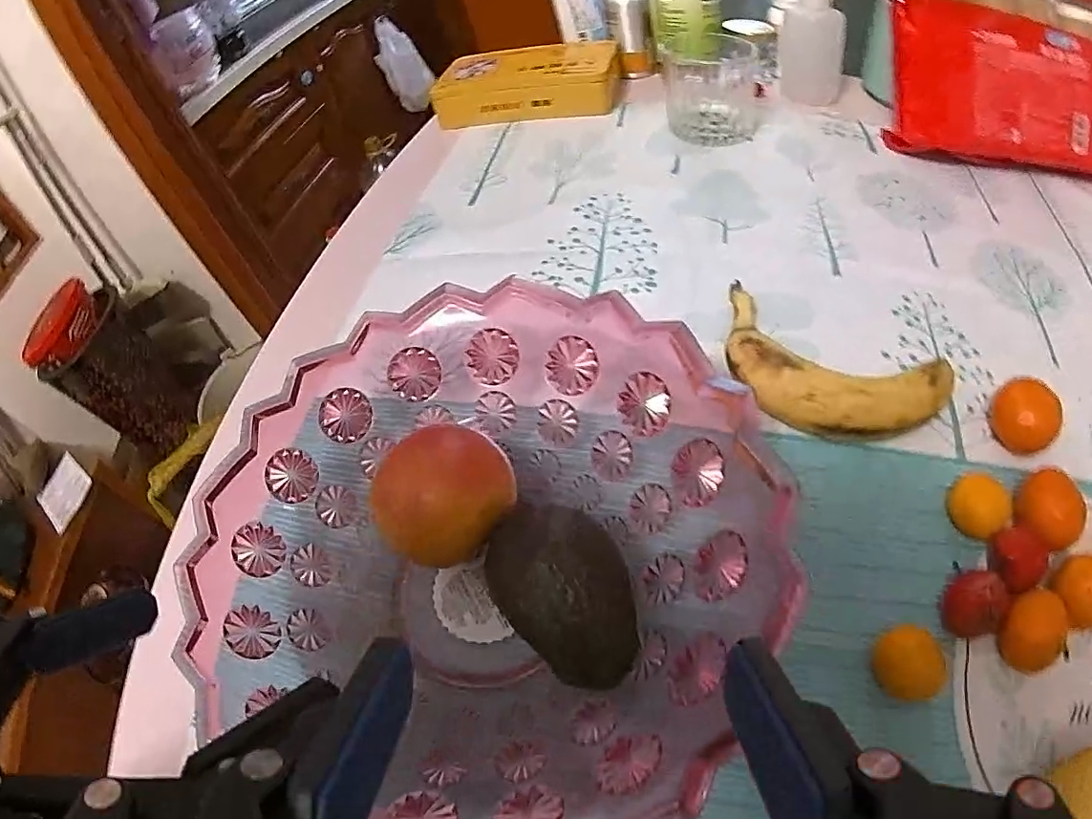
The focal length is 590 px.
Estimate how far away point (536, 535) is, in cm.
23.4
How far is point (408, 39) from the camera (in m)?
1.313
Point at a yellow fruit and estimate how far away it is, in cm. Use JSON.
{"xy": [908, 657], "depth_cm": 21.2}
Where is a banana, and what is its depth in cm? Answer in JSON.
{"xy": [796, 390], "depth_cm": 27.7}
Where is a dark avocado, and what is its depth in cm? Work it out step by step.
Position in the image: (557, 575)
Edges: (505, 519), (634, 662)
Size in the image = √((634 − 505)² + (662 − 519)²) = 193 px
Actual size ≈ 7.9 cm
Distance = focal length × actual size ÷ size in the image = 590 × 7.9 ÷ 193 = 24.2 cm
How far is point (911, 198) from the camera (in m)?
0.373
